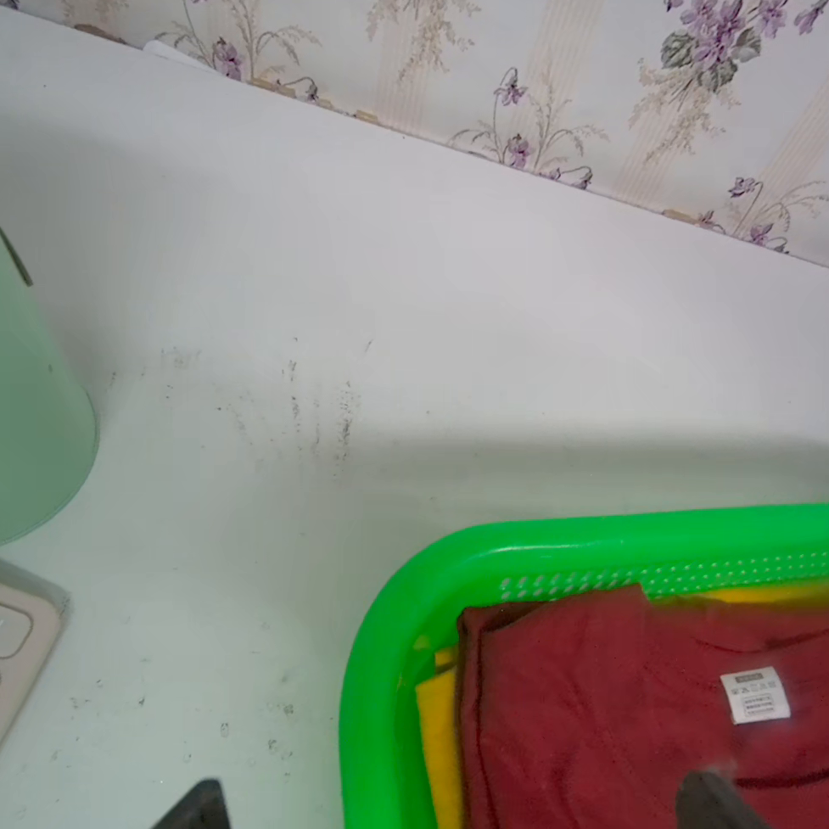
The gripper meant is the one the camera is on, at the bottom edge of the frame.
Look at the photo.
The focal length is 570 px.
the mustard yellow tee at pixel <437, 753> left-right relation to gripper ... left
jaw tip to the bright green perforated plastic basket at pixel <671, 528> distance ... 184 mm
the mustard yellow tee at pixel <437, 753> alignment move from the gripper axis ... 11 mm left, then 117 mm down
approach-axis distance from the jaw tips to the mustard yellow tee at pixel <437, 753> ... 103 mm
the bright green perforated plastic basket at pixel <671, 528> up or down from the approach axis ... down
